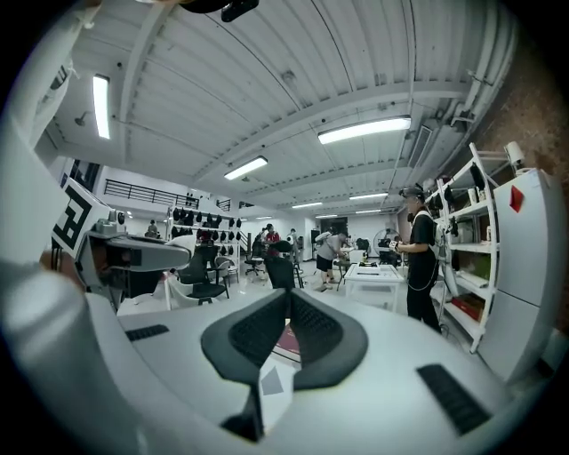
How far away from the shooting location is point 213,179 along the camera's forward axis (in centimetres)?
350.3

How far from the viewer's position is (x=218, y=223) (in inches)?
134.46

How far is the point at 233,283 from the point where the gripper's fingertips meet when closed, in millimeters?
3746

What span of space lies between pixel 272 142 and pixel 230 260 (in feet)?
10.097

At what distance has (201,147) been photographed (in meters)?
2.108

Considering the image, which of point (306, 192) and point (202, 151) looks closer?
point (202, 151)

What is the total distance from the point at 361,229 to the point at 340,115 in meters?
4.268

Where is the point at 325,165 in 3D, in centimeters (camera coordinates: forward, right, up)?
(295.1, 85.9, 138.0)

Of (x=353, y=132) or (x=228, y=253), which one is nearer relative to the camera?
(x=353, y=132)

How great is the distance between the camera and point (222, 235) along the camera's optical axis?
348.7 centimetres

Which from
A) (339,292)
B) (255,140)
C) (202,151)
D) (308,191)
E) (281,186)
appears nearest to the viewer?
(255,140)

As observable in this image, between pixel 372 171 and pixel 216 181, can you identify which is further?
pixel 216 181

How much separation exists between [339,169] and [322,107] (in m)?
1.939

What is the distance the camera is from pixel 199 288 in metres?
1.432

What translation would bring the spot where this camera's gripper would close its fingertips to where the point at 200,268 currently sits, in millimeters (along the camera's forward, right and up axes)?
(1795, -1442, -674)

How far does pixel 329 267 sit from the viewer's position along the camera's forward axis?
122.98 inches

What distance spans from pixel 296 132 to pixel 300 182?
1.745 m

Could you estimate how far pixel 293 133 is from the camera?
1956mm

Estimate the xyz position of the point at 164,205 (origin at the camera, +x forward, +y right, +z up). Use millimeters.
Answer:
(6260, -7391, 1111)

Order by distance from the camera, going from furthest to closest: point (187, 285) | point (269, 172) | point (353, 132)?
point (269, 172) → point (353, 132) → point (187, 285)

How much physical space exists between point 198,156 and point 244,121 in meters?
1.468

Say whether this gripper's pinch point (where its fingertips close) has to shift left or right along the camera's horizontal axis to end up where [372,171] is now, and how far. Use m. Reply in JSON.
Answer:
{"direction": "right", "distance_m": 1.900}

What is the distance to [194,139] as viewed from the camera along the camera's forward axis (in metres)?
1.855

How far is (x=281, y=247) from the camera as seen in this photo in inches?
50.54

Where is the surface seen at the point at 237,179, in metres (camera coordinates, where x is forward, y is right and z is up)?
(3.622, -1.482, 1.309)

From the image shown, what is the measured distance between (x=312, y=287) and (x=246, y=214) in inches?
149.57

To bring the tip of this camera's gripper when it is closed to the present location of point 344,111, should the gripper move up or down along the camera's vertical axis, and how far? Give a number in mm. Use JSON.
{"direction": "up", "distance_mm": 1592}
